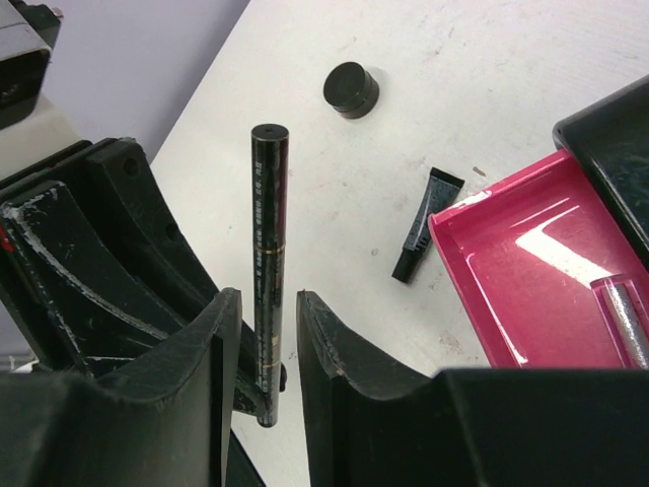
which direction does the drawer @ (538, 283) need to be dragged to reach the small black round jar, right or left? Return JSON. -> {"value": "left"}
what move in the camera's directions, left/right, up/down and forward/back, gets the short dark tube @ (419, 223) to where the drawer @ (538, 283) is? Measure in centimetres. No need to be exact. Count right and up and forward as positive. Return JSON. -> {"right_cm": 0, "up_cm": -3, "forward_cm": -16}
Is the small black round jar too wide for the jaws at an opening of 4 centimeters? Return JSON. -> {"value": true}
